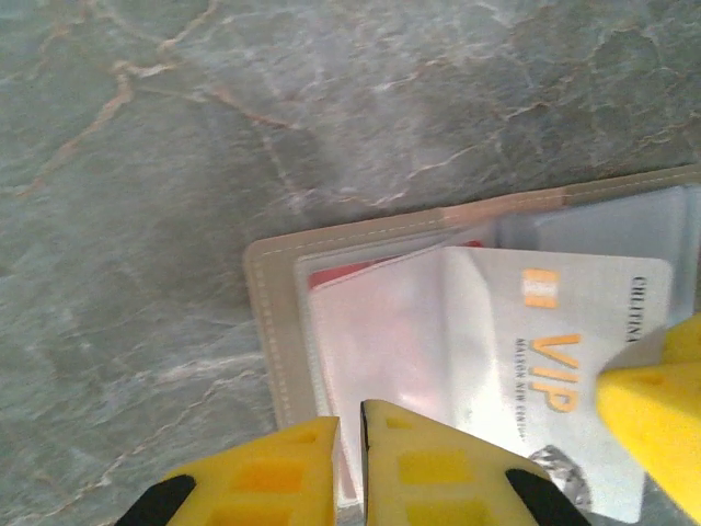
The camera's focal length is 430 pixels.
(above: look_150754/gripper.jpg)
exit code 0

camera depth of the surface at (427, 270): 5.2 inches
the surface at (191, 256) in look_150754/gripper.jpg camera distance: 4.8 inches
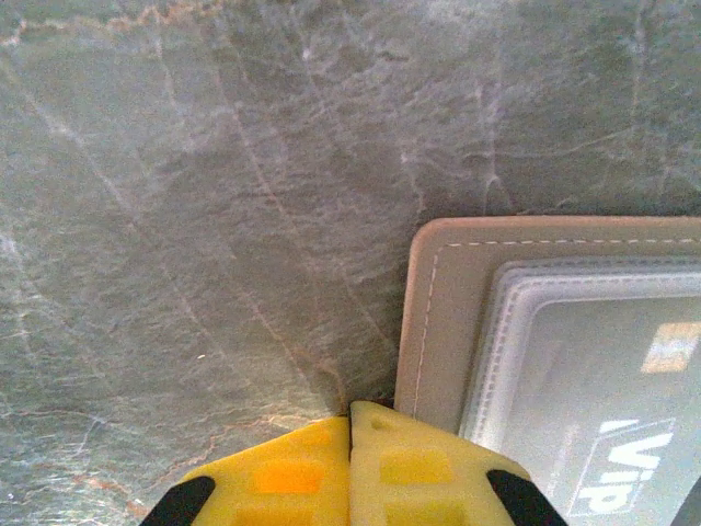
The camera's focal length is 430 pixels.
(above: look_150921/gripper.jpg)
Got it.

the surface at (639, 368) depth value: 3.2 inches
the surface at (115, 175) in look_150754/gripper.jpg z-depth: 4.4 inches
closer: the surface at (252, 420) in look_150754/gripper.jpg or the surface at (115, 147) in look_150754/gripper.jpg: The surface at (115, 147) in look_150754/gripper.jpg
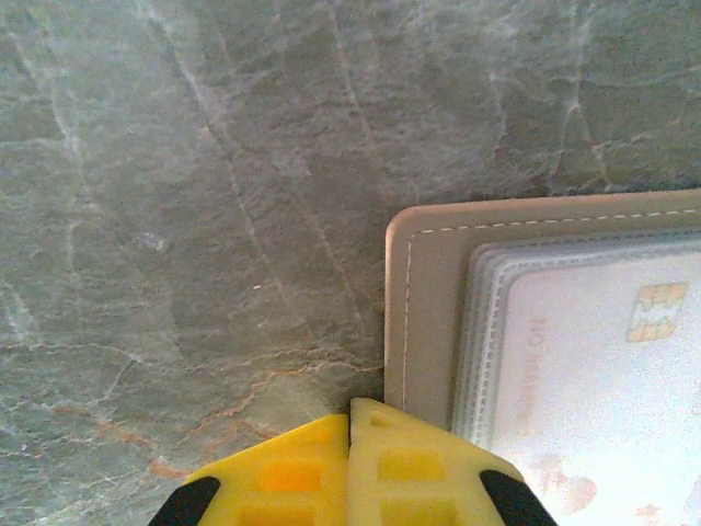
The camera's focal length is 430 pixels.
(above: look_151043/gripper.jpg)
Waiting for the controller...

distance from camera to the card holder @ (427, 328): 3.2 inches
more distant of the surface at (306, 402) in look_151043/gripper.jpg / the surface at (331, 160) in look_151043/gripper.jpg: The surface at (306, 402) in look_151043/gripper.jpg
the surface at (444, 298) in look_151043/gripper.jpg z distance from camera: 3.1 inches
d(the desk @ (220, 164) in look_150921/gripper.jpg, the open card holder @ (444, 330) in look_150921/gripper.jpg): 1.9 inches
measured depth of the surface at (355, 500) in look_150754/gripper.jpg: 6.0 inches
